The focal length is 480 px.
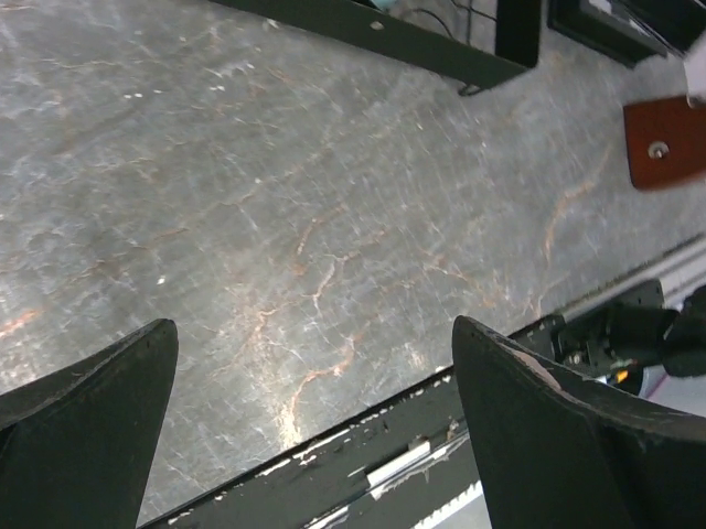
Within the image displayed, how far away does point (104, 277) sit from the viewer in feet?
1.03

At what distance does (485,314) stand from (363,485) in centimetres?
20.1

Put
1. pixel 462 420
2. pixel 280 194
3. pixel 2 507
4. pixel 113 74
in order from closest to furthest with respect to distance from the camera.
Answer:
pixel 2 507 → pixel 113 74 → pixel 280 194 → pixel 462 420

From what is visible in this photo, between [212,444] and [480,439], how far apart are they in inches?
10.93

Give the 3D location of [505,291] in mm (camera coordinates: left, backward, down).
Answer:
(-155, -500, 28)

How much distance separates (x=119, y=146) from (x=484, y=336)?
0.965 ft

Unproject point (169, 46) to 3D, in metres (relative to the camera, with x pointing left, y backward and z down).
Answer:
(0.134, -0.336, -0.158)

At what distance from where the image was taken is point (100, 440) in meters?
0.09

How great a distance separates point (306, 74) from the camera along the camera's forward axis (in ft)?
1.28

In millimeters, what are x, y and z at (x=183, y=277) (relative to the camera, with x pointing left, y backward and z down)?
(124, -340, 9)

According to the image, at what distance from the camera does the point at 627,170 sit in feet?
1.98

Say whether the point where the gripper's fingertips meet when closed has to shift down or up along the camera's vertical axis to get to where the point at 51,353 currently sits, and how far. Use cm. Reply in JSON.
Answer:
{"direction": "down", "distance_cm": 3.9}

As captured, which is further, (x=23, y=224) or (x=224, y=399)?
(x=224, y=399)

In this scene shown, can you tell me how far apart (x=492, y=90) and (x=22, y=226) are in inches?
17.17

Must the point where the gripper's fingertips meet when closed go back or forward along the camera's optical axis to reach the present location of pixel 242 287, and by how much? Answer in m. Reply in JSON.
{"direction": "forward", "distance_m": 0.213}

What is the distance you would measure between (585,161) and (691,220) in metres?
0.23

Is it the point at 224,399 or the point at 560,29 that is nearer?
the point at 224,399

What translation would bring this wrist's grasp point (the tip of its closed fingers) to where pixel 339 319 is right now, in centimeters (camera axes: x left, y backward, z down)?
(-0.1, -25.4, 2.7)

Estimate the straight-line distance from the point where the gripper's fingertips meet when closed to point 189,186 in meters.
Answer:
0.23

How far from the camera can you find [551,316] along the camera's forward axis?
0.54m

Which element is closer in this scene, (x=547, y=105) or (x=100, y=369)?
(x=100, y=369)

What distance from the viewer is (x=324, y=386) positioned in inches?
15.58

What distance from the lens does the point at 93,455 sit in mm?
90

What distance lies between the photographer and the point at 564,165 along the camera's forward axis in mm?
548

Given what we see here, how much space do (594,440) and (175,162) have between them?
0.33 m

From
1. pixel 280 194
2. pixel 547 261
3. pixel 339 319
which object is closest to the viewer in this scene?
pixel 280 194

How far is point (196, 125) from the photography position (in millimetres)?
346
